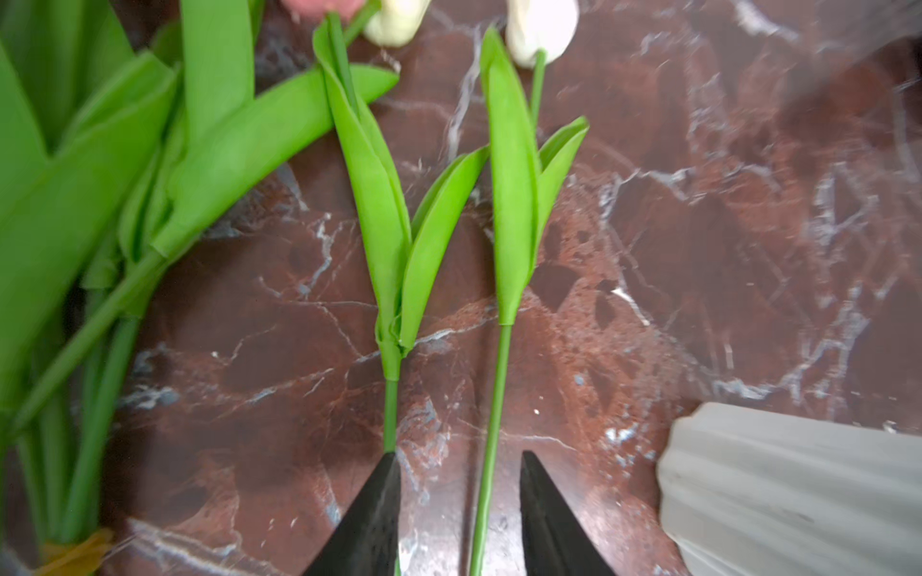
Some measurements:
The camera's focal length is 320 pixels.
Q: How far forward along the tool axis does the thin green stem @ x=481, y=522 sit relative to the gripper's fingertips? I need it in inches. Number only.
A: 0.7
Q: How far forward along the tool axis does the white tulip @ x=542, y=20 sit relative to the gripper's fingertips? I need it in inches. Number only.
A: 5.2
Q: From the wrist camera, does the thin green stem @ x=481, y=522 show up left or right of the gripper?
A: right
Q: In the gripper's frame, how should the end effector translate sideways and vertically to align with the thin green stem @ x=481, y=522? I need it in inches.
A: right by 0.4; down by 2.1
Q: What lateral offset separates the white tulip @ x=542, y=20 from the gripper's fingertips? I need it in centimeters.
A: right by 4.3
